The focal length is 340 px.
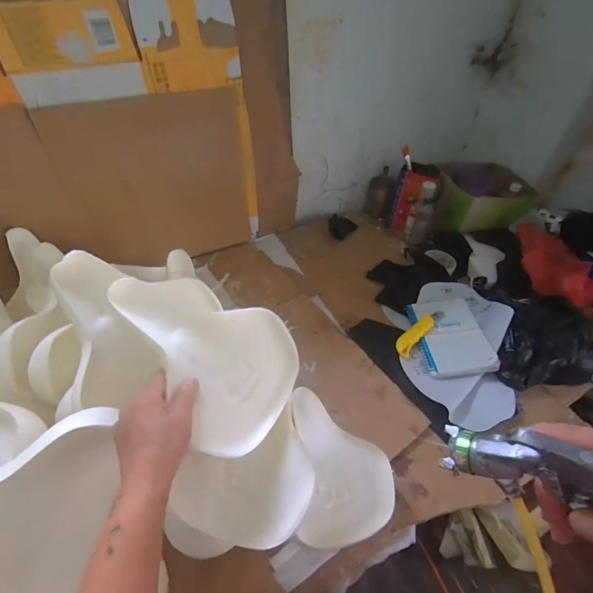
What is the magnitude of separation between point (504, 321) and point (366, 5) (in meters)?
1.12

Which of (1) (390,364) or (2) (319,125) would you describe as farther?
(2) (319,125)

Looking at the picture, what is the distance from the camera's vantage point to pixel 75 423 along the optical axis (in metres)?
0.37

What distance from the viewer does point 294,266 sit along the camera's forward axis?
0.98 m

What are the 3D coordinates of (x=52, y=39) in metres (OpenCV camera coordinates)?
(-0.432, -0.455, 0.608)

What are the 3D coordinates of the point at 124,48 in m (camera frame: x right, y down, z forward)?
(-0.326, -0.471, 0.651)

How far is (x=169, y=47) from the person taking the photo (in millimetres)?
678

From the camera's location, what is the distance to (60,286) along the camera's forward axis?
446 millimetres

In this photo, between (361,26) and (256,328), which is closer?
(256,328)

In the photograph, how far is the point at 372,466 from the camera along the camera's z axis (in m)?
0.55

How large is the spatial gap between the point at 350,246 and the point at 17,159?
0.81 metres

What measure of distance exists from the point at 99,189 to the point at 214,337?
54.4cm

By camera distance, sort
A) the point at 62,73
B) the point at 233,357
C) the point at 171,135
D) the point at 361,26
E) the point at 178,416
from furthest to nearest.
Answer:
1. the point at 361,26
2. the point at 171,135
3. the point at 62,73
4. the point at 233,357
5. the point at 178,416

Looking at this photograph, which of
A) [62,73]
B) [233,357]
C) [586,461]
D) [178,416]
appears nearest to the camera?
[586,461]

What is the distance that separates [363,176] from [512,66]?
21.14 inches

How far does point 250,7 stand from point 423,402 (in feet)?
2.81

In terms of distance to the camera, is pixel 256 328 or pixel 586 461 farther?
pixel 256 328

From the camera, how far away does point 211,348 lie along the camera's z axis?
43.9 centimetres

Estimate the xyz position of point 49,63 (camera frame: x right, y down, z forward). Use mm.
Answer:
(-450, -424, 626)

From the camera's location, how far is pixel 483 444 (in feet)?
0.83

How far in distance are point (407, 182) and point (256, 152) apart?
0.47 metres

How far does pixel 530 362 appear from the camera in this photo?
0.72 meters

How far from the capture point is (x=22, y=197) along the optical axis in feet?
2.33
